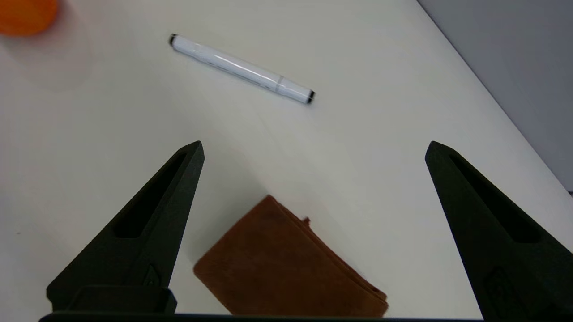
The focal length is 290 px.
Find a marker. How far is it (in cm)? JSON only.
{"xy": [241, 69], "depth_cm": 30.0}
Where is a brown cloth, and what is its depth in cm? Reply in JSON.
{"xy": [286, 272], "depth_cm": 25.2}
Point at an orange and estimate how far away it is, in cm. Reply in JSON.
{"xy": [24, 15], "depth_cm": 26.4}
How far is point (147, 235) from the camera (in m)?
0.079
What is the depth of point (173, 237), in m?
0.096
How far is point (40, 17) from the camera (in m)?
0.275
